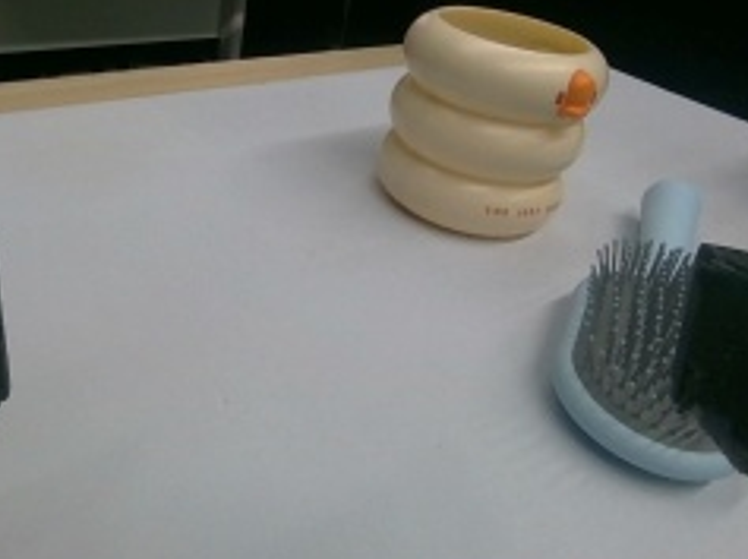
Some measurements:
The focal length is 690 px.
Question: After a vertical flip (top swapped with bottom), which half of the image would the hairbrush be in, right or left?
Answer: Right

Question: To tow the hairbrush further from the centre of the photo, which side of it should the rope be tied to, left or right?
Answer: Right

